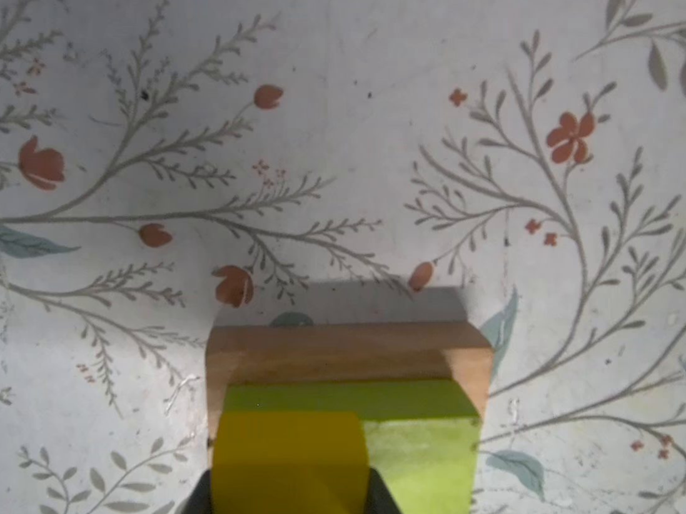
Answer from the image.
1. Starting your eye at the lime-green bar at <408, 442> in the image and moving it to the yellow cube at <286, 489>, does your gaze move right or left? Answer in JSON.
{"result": "left"}
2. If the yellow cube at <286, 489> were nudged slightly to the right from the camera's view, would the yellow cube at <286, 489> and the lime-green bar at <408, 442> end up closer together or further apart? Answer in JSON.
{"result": "closer together"}
